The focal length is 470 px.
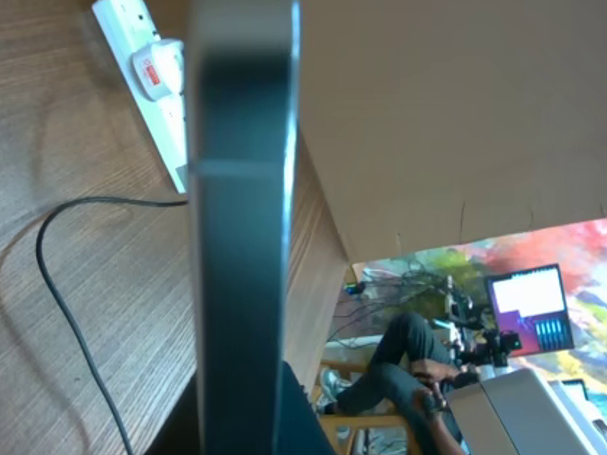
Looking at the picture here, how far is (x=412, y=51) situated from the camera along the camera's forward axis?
73.8 cm

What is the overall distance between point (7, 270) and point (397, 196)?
69.8cm

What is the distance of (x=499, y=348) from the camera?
205.6 centimetres

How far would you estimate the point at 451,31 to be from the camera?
0.71 meters

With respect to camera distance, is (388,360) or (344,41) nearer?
(344,41)

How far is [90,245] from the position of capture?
364 mm

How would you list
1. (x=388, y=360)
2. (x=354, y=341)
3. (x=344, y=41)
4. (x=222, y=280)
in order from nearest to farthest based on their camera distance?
(x=222, y=280)
(x=344, y=41)
(x=388, y=360)
(x=354, y=341)

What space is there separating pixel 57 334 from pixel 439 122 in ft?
2.17

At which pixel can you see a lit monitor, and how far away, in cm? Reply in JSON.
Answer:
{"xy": [528, 303], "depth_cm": 246.5}

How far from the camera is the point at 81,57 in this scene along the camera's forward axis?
390 millimetres

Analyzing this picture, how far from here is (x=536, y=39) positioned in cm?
70.1

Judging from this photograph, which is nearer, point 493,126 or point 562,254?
point 493,126

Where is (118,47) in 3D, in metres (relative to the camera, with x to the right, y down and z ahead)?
(-0.176, -0.172, 0.424)

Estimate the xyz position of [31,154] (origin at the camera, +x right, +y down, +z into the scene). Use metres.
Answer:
(-0.202, -0.054, 0.326)

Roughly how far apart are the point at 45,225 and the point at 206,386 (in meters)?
0.33

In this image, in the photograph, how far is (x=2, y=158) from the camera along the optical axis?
11.91 inches

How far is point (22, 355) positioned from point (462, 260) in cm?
254.3

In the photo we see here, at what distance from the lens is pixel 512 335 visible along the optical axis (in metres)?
2.13
